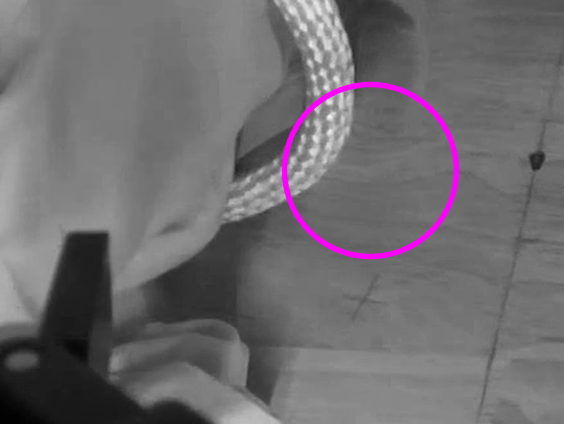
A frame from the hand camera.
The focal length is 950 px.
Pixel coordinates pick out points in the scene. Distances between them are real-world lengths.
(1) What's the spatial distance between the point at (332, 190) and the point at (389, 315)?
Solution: 2.0 inches.
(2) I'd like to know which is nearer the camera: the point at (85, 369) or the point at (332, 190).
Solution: The point at (85, 369).
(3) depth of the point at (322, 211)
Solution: 11.9 inches.
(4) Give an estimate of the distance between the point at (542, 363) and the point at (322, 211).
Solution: 3.8 inches.
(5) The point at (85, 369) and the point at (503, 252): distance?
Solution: 8.8 inches.
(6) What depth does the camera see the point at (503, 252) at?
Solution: 12.4 inches.
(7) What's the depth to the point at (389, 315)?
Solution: 12.8 inches.
